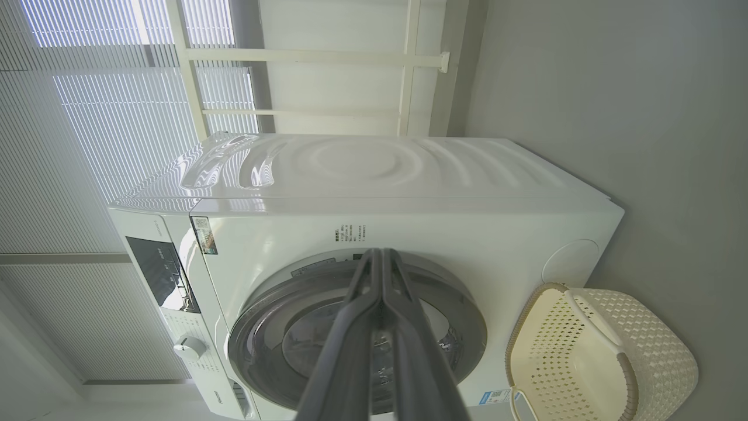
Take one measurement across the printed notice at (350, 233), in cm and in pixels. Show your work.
True size ≈ 4.9 cm
Opposite edges: (334, 233), (366, 233)
Size in the image = 366 - 334 = 32 px
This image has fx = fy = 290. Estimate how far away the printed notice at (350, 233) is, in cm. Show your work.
Distance from the camera = focal length · true size / size in the image = 290 · 4.9 / 32 = 44.4 cm
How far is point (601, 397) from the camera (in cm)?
54.2
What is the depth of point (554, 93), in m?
0.672
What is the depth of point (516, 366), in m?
0.614
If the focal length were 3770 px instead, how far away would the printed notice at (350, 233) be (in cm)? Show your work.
Distance from the camera = focal length · true size / size in the image = 3770 · 4.9 / 32 = 577.3 cm
